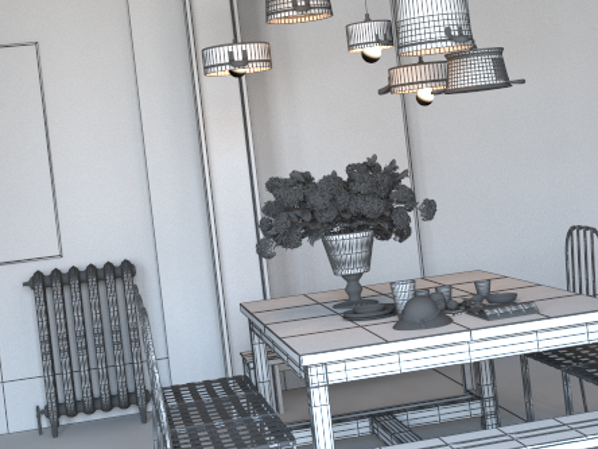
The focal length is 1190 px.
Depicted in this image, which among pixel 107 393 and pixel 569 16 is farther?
pixel 569 16

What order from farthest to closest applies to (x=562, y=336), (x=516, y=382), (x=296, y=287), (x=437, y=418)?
(x=296, y=287)
(x=516, y=382)
(x=437, y=418)
(x=562, y=336)

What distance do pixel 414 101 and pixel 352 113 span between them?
0.49 m

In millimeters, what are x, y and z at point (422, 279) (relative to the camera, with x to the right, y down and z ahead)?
(616, 274, 5966)

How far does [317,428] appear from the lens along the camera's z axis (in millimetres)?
4211

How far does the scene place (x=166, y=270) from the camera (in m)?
7.42

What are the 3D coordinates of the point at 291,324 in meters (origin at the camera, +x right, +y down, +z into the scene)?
(-0.03, 0.41, 4.94)

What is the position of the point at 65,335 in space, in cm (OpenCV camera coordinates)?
(-137, 65, 717)

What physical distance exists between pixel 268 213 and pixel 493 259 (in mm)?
3022

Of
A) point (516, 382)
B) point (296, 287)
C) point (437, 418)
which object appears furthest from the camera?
point (296, 287)

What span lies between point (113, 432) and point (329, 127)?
2.26 metres

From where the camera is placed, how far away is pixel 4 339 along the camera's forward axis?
7.44m

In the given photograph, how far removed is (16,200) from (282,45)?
189 centimetres

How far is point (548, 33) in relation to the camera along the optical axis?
26.1ft

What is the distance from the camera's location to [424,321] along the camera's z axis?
442cm

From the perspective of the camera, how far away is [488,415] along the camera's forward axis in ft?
19.7

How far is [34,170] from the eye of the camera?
742cm

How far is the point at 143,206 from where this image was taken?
755 centimetres

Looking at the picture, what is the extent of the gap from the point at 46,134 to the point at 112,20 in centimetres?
81

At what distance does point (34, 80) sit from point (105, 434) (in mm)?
2188

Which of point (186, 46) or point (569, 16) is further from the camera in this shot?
point (569, 16)

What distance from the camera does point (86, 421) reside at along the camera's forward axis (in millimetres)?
7527

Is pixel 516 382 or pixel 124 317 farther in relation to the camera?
pixel 124 317
